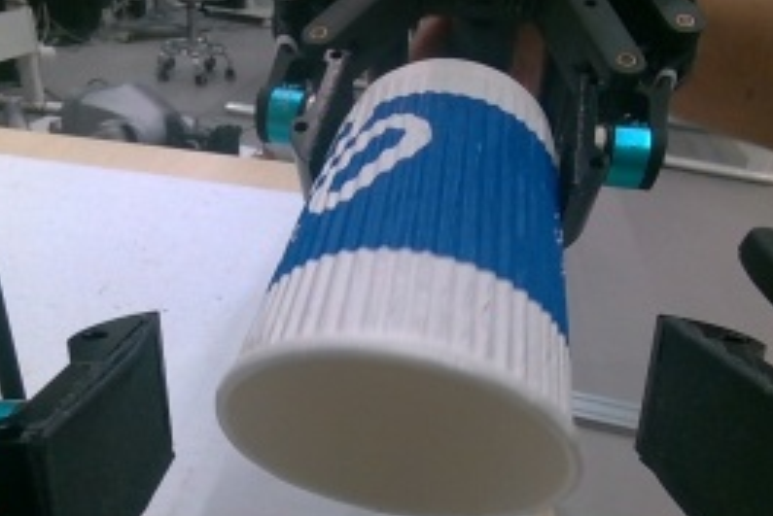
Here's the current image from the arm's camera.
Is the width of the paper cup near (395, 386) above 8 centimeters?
Nope

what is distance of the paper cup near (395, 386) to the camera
Estimated at 3.9 inches.

